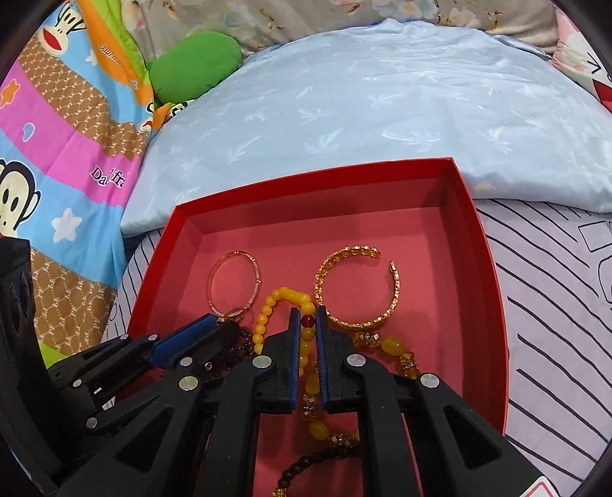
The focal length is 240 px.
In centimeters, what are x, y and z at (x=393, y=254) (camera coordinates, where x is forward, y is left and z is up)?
(15.8, -6.0, 0.3)

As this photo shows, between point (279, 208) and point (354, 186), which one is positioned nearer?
point (354, 186)

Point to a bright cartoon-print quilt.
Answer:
(57, 161)

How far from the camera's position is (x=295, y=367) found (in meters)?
0.08

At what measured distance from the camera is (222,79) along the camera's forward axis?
0.58 metres

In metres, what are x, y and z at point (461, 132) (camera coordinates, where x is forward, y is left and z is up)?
(0.152, -0.133, 0.109)

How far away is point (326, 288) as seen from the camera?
0.16 metres

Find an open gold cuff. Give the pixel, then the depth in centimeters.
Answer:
(356, 289), 15.5 centimeters

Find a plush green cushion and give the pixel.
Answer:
(199,61)

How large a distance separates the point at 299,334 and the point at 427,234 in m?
0.12

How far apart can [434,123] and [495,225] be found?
107mm

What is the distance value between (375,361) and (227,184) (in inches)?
7.91

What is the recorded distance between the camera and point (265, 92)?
0.33 metres

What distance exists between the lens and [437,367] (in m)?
0.11

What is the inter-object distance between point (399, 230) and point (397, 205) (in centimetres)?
2.0

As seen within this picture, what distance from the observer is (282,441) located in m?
0.12

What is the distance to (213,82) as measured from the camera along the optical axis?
568 millimetres

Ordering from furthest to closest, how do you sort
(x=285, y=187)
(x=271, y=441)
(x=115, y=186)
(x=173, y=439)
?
(x=115, y=186) → (x=285, y=187) → (x=271, y=441) → (x=173, y=439)

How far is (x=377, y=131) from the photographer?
0.19 m

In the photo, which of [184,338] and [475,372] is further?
[184,338]
